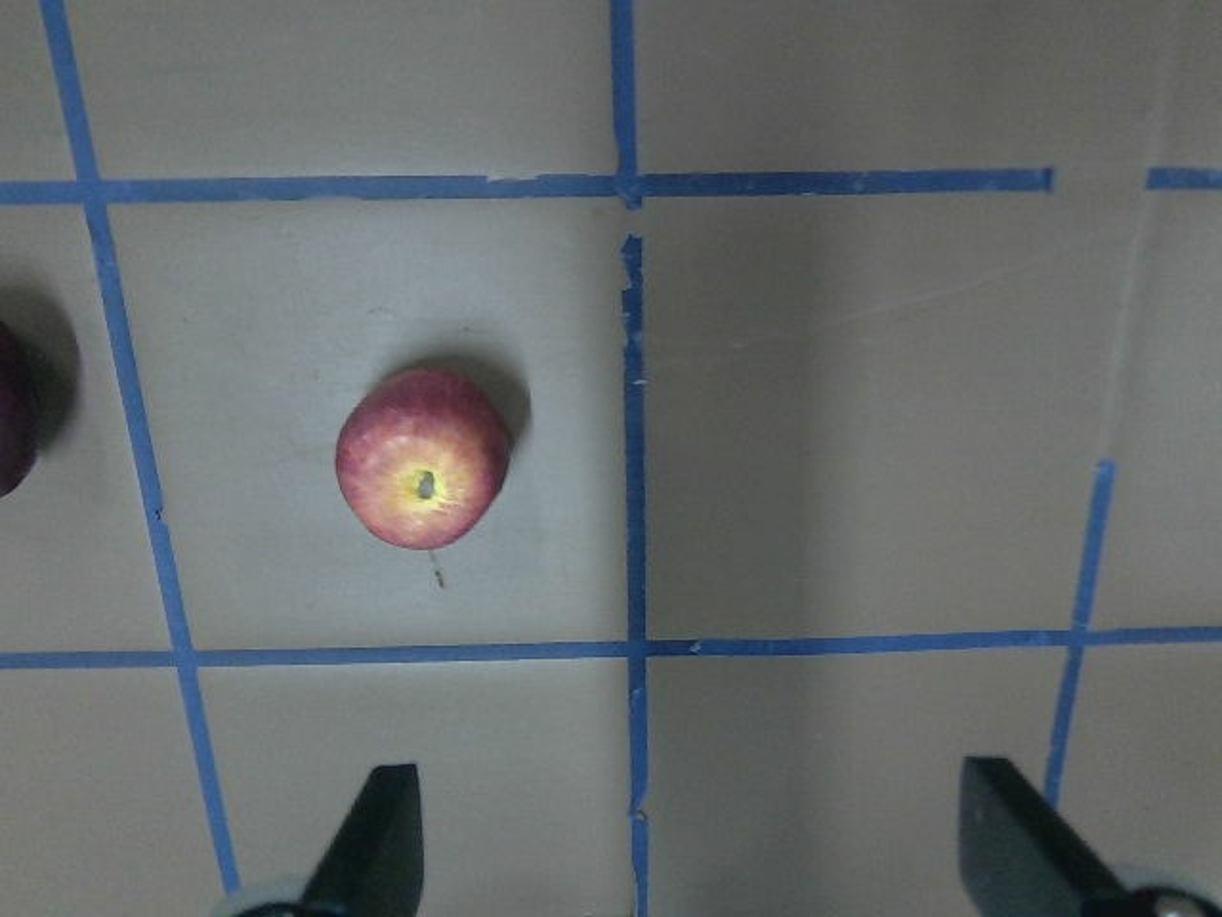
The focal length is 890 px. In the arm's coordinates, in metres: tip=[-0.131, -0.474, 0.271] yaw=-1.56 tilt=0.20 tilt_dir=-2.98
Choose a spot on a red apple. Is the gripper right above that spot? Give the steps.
Red apple: at (422, 449)
Spot straight below the gripper: (626, 404)
Error right in the image ≈ -0.087 m
Error up in the image ≈ -0.002 m
Image right, in the arm's axes = (cos(yaw), sin(yaw)) = (cos(-1.56), sin(-1.56)) = (0.011, -1.000)
Image up, in the arm's axes = (-sin(yaw), cos(yaw)) = (1.000, 0.011)
Move = error right * image right + error up * image up = -0.087 * (0.011, -1.000) + (-0.002) * (1.000, 0.011) = (-0.003, 0.087) m
Goal = tip + move = (-0.131, -0.474) + (-0.003, 0.087) = (-0.134, -0.387) m
Distance to move = sqrt((-0.003)^2 + 0.087^2) = 0.087 m
Lined up (within 0.02 m)? 0.087 >= 0.02, so no
